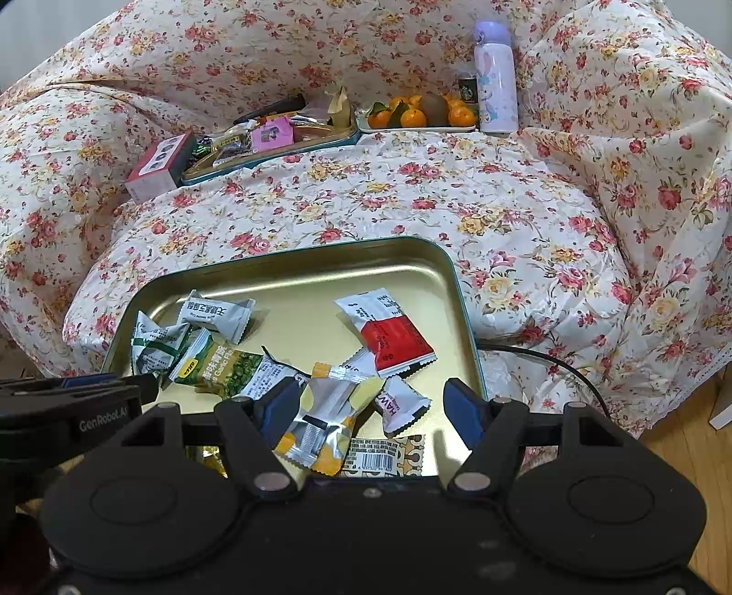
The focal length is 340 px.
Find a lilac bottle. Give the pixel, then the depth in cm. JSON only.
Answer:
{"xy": [494, 78], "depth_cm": 41.5}

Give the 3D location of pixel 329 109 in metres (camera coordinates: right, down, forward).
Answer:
(-0.071, -0.298, 0.472)

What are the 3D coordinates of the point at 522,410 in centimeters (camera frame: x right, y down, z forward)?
(4.0, 3.0, 8.3)

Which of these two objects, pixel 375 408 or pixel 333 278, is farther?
pixel 333 278

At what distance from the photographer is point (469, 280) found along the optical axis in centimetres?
28.2

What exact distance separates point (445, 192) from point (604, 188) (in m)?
0.186

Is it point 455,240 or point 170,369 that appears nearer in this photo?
point 170,369

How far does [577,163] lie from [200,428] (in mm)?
446

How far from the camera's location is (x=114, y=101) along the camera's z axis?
426 mm

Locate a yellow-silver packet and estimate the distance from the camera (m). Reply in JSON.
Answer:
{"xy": [327, 421], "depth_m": 0.193}

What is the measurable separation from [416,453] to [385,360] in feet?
0.216

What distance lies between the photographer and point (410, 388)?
224 millimetres

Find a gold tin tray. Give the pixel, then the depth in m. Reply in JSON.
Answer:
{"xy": [293, 275], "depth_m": 0.299}

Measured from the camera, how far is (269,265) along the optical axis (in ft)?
0.951

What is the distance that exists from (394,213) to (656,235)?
27.9 centimetres

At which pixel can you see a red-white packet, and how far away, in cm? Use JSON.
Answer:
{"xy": [389, 332], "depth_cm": 24.1}

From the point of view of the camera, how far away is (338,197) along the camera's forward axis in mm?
396

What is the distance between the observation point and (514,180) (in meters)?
0.372

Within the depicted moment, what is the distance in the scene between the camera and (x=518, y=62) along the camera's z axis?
42.4 centimetres

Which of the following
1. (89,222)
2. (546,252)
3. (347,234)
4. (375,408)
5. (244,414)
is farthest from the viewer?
(89,222)

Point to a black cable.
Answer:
(549, 357)

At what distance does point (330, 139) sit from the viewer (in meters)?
0.462
